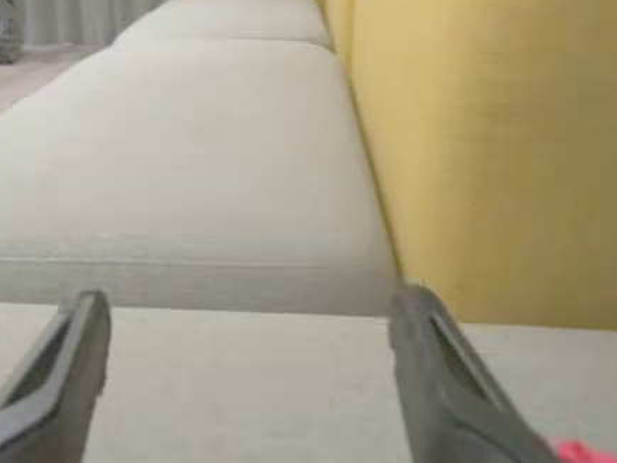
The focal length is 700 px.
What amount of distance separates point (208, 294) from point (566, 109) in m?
0.31

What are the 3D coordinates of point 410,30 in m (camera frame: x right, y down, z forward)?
(0.101, -0.202, 0.722)

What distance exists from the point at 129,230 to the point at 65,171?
0.14m

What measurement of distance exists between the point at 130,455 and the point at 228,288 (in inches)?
11.73

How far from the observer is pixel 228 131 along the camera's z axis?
0.85m

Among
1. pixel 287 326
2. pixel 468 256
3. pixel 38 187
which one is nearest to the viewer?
pixel 287 326

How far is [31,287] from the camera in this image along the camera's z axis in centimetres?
59.2

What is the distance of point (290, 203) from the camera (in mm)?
686

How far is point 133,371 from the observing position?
37.3 centimetres

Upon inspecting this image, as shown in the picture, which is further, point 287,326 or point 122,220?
point 122,220

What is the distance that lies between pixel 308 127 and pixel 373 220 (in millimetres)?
247

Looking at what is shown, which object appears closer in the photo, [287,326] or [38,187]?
[287,326]

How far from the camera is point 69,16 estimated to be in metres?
3.58

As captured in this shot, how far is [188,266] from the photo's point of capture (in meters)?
0.60

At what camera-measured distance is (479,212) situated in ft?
1.78

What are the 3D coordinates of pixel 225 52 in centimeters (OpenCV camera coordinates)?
(-16.3, -34.5, 135.0)

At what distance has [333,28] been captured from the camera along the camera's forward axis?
190.1 centimetres

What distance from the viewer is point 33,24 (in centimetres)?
357.3

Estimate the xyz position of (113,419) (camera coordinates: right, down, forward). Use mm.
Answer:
(-96, 93, 332)

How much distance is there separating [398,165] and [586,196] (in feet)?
0.78

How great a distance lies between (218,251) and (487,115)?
25.2cm

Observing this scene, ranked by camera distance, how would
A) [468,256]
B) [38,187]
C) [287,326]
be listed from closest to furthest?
[287,326] < [468,256] < [38,187]
